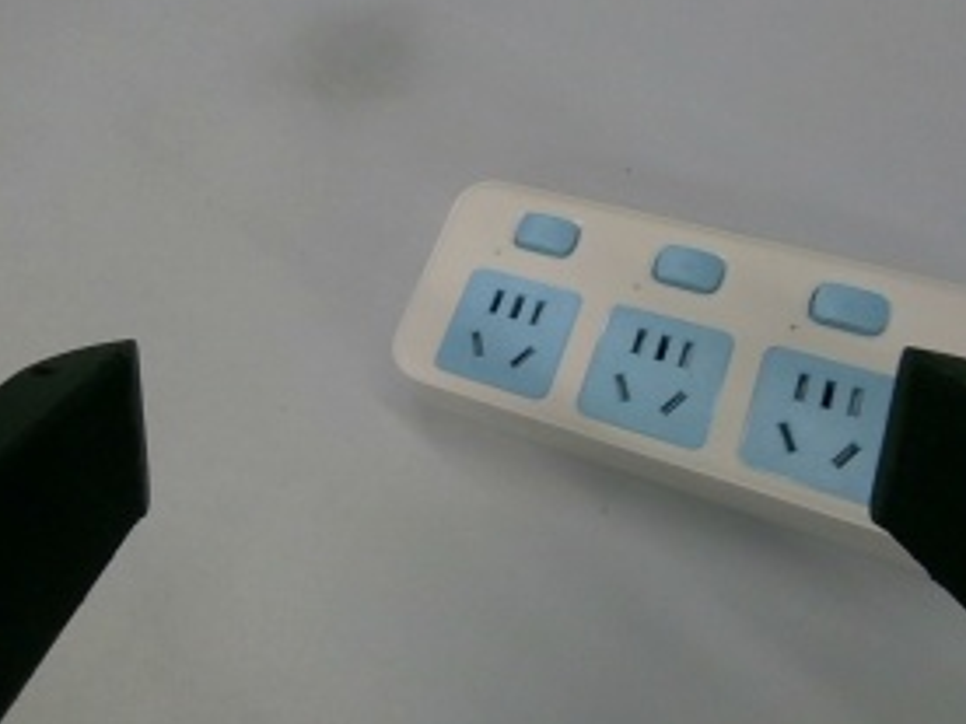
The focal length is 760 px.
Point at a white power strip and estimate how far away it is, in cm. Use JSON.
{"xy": [691, 348], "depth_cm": 20.3}
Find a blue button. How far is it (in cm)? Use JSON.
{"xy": [848, 309], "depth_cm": 19.7}
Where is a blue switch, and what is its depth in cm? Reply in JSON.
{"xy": [547, 236], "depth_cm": 22.4}
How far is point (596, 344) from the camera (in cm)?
20.8
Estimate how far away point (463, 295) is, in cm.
22.4
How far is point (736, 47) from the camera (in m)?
0.275
